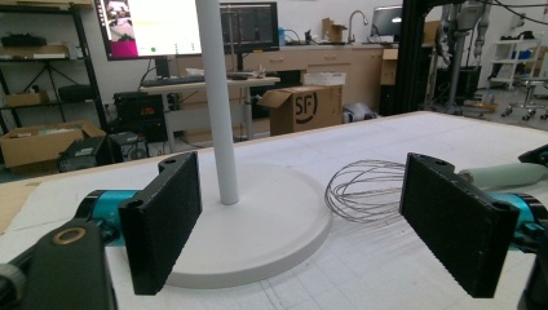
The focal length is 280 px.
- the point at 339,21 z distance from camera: 343cm
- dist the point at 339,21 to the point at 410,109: 242cm
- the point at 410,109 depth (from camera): 146cm
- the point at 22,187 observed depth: 38cm
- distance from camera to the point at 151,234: 7cm
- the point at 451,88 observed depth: 333cm
